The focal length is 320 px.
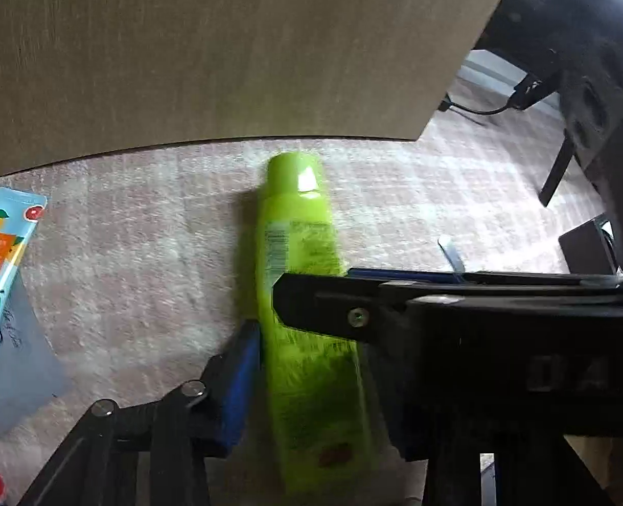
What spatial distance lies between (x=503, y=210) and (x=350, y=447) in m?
0.216

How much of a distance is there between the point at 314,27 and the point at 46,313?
18.4 centimetres

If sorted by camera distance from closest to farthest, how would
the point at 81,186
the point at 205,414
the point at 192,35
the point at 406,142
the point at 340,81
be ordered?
the point at 205,414, the point at 192,35, the point at 81,186, the point at 340,81, the point at 406,142

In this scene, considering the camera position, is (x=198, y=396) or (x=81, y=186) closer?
(x=198, y=396)

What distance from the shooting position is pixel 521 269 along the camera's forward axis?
8.18 inches

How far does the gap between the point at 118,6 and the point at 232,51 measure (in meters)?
0.060

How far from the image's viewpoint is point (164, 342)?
0.122 metres

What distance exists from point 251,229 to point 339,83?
0.310 feet

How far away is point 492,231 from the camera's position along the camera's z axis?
8.30 inches

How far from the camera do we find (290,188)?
135mm

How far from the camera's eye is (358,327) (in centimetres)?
8.5

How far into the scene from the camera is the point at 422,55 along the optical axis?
0.151m

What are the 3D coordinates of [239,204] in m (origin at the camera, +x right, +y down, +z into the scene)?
(-0.036, -0.025, 0.156)

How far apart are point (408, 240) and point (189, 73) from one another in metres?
0.151

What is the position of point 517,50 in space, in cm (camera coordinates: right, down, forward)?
(24.6, -23.8, 25.7)

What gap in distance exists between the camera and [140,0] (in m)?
0.083

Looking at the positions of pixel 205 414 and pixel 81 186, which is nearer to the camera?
pixel 205 414

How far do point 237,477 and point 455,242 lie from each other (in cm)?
18.4

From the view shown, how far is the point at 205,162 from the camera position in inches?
6.25

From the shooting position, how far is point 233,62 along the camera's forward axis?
128 millimetres

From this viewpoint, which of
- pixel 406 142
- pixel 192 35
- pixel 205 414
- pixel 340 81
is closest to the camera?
pixel 205 414

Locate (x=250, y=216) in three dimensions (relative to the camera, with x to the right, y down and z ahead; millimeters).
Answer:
(-31, -18, 156)

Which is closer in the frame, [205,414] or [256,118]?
[205,414]
